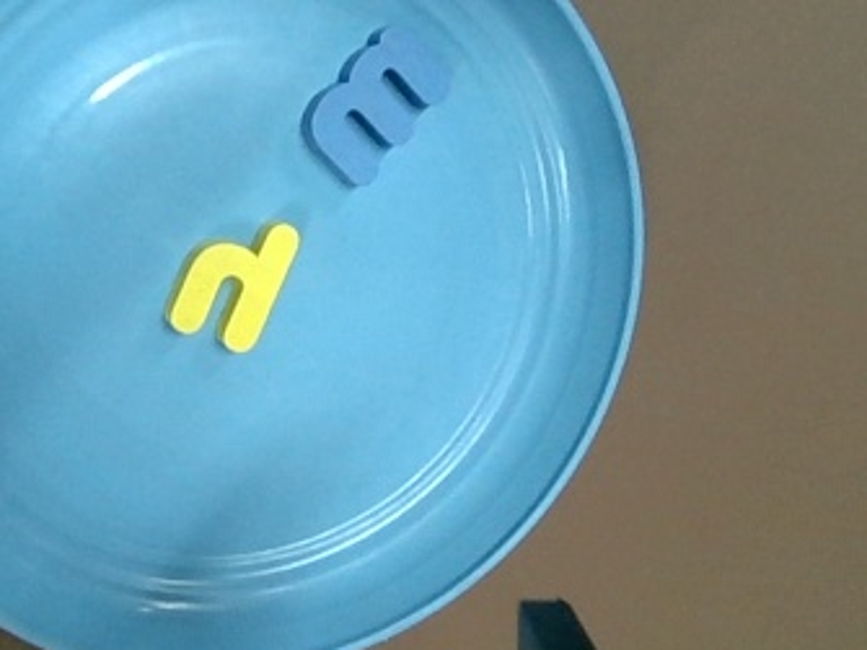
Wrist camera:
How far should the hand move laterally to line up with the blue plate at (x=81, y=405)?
Left by 4.0 cm.

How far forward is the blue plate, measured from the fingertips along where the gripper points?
8.2 cm.

